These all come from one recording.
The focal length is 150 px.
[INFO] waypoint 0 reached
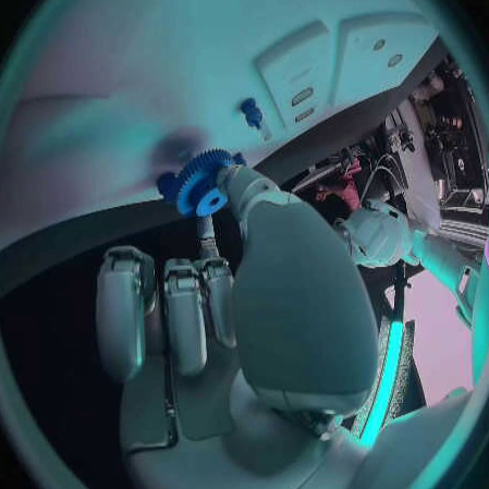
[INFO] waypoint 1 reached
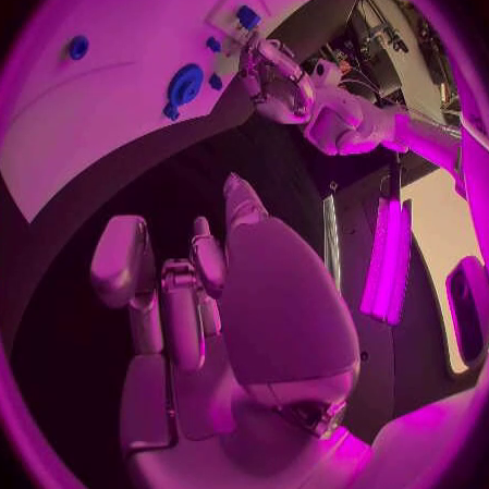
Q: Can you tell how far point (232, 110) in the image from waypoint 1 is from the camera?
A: Estimated at 43.1 centimetres.
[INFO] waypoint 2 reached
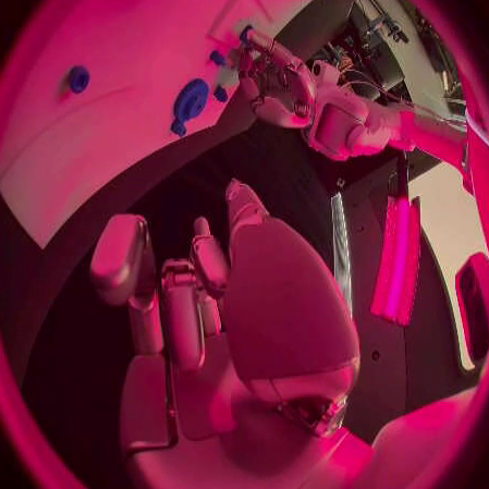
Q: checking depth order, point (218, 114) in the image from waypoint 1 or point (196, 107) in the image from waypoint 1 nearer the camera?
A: point (196, 107) in the image from waypoint 1
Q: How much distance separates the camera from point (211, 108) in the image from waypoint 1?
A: 30.3 centimetres.
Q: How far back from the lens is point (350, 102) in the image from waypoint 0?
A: Maybe 13.8 centimetres.
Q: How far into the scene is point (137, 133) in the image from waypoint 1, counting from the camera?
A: Point (137, 133) in the image from waypoint 1 sits about 16.4 centimetres away.
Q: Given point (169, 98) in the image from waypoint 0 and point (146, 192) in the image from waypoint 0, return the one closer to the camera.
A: I'd say point (169, 98) in the image from waypoint 0.
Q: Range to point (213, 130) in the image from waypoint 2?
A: 36.5 centimetres or so.
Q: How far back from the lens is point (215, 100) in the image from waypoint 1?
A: That's 28.3 centimetres.
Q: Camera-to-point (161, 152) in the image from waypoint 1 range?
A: Roughly 29.3 centimetres from the viewpoint.
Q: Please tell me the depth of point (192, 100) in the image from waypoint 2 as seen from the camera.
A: 16.2 centimetres, roughly.
